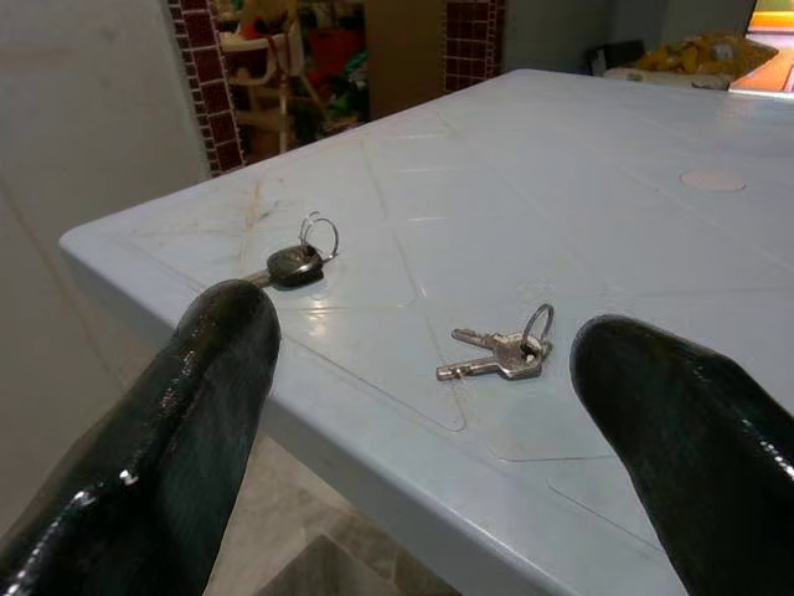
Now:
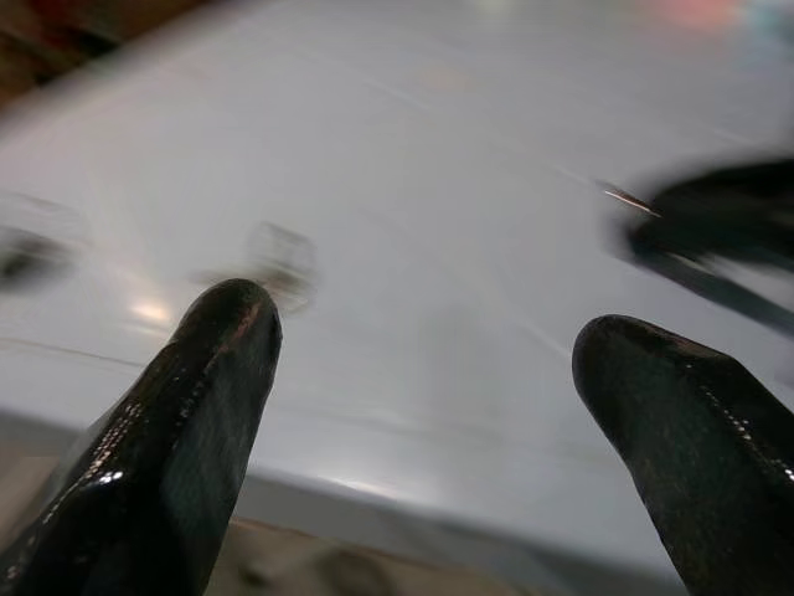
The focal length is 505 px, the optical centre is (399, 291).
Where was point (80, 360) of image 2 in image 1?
[333, 367]
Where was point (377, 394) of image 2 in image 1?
[624, 503]
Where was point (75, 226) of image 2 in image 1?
[340, 245]
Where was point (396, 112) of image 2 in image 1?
[652, 207]
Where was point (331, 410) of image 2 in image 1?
[572, 503]
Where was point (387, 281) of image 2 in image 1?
hidden
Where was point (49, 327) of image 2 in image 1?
[311, 328]
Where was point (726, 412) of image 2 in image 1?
on the gripper
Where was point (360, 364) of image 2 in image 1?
[606, 463]
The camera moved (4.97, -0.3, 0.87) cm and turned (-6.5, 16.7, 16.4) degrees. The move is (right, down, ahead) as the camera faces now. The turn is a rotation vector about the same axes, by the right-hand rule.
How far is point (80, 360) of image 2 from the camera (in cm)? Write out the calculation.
Match in image 1: (333, 367)
Lens distortion: small
With the camera's turn undone = (333, 367) rotated by (6.5, -16.7, -16.4) degrees = (195, 352)
Parallax in x = 195 − 80 = 115 px
Pixels from centre = 195 − 399 = -204 px
Depth = (focal length × move right − pixels from centre × move ahead) ÷ parallax = (505 × 4.97 − (-204) × 0.87) ÷ 115 = (2509.85 − (-177.48)) ÷ 115 = 2687.33 ÷ 115 = 23.4 cm
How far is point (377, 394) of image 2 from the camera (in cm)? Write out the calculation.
Match in image 1: (624, 503)
Lens distortion: small
With the camera's turn undone = (624, 503) rotated by (6.5, -16.7, -16.4) degrees = (497, 380)
Parallax in x = 497 − 377 = 120 px
Pixels from centre = 497 − 399 = 98 px
Depth = (focal length × move right − pixels from centre × move ahead) ÷ parallax = (505 × 4.97 − 98 × 0.87) ÷ 120 = (2509.85 − 85.26) ÷ 120 = 2424.59 ÷ 120 = 20.2 cm
